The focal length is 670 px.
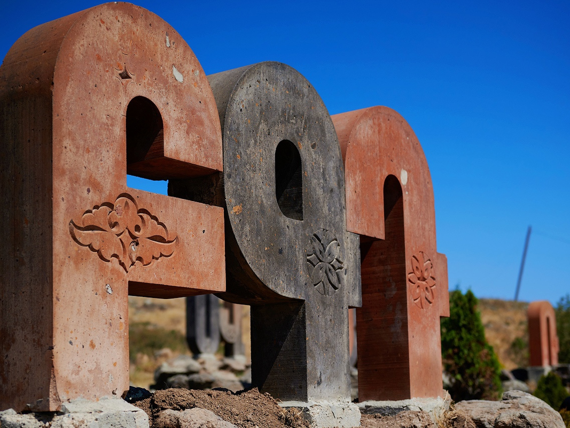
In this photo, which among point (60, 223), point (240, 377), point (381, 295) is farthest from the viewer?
point (240, 377)

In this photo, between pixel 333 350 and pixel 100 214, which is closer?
pixel 100 214

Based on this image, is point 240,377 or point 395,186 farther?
point 240,377

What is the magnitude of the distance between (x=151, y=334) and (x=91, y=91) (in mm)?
26273

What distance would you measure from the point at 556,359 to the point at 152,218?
18.9 m

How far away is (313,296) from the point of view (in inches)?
216

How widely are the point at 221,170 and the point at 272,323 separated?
4.63ft

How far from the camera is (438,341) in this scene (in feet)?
24.1

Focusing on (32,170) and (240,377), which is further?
(240,377)

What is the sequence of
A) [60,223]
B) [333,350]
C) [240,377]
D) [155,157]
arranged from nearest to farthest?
[60,223]
[155,157]
[333,350]
[240,377]

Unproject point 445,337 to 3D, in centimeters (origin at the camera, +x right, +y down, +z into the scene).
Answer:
(301, 232, 1255)

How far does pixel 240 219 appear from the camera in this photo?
4850 millimetres

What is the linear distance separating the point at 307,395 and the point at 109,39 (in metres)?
2.97

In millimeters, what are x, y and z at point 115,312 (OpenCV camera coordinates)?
(-978, 566, 3873)

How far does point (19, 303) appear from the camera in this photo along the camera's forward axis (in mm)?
3698

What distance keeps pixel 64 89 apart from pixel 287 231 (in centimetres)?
216

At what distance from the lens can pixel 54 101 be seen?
146 inches

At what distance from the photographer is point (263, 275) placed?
196 inches

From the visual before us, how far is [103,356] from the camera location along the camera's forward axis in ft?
12.4

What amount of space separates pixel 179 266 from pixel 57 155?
1117 mm

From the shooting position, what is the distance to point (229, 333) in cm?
1851

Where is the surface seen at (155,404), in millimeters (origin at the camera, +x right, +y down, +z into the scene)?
(-847, 1248, 4392)

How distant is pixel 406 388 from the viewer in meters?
6.57
